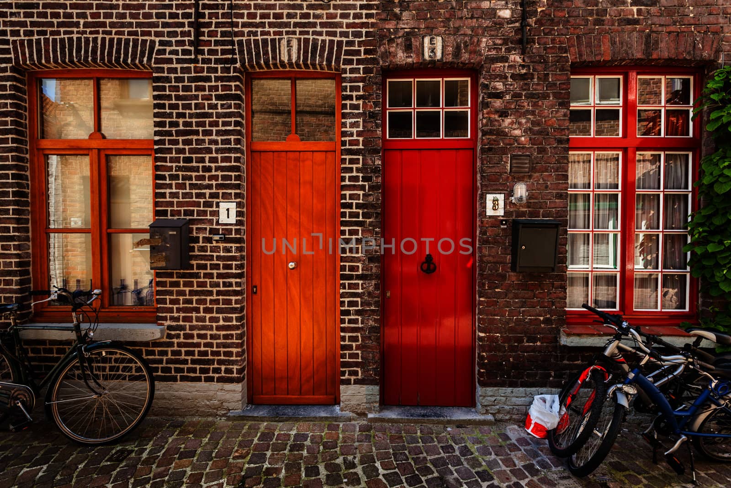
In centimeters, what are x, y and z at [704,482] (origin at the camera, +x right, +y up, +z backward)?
(260, -183, -274)

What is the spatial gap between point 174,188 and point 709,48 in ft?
17.4

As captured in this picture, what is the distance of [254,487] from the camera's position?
2.65 m

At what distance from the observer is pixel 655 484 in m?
2.69

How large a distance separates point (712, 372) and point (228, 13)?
207 inches

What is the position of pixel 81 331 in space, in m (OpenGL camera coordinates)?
(-2.61, -0.80, -3.29)

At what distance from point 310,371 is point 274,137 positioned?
246cm

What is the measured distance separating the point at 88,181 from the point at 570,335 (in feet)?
16.9

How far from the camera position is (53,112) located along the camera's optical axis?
3.77m

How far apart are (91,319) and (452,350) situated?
3.79 m

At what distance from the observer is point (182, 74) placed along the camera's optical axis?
3.51 metres

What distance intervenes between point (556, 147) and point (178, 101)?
3.73 m

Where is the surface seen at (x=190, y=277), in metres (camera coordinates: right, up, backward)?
(-1.75, -0.34, -3.58)

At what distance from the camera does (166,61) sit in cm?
349

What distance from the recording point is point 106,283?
3783 millimetres

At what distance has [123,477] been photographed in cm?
273

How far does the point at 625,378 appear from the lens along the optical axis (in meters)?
2.82

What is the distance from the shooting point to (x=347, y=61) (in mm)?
3467
